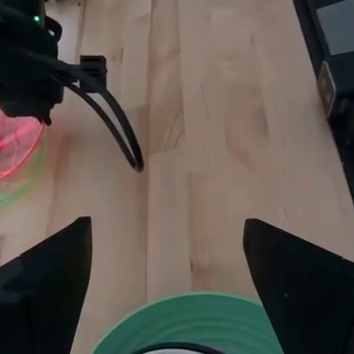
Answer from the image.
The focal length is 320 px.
Q1. How far do the arm's fingertips sit from the lime plate at (x=10, y=179)? [m] Roughly is fine. Answer in JSON.
A1. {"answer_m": 0.41}

